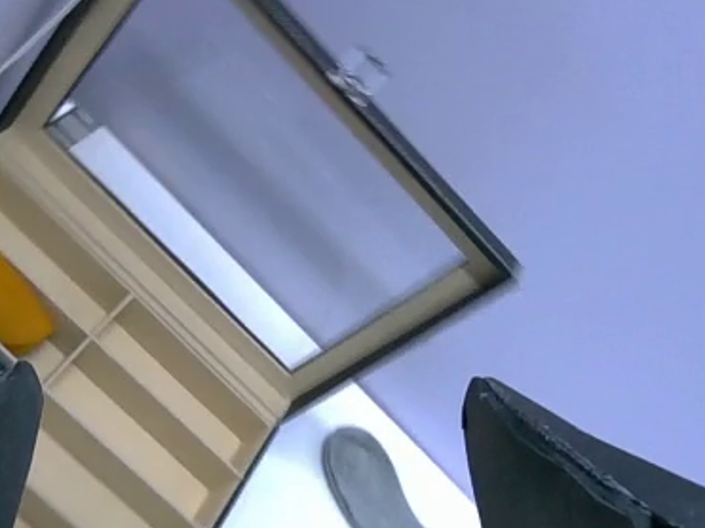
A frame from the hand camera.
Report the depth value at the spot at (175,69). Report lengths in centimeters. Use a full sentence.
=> The z-distance from the camera to the spot at (175,69) is 66.2 cm.
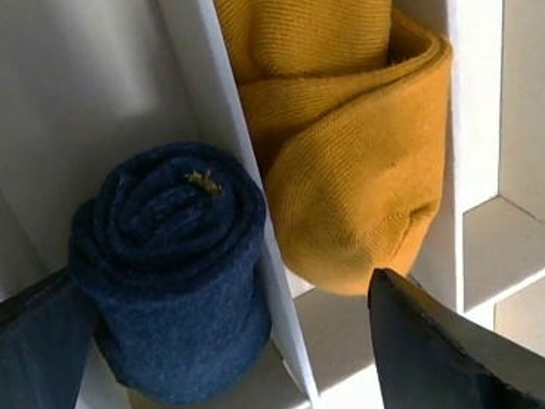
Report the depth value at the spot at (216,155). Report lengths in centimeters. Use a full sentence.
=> The z-distance from the camera to the spot at (216,155) is 13.5 cm.
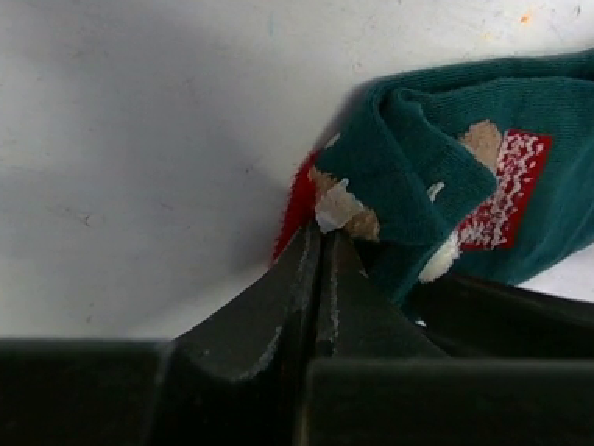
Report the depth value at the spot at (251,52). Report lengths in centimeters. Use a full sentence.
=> The z-distance from the camera to the spot at (251,52) is 12.0 cm.
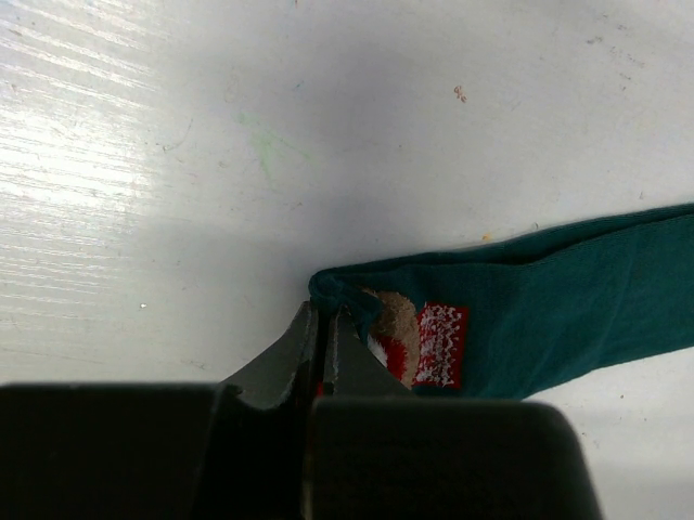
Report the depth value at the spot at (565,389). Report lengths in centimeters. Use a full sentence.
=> The z-distance from the camera to the spot at (565,389) is 22.7 cm.
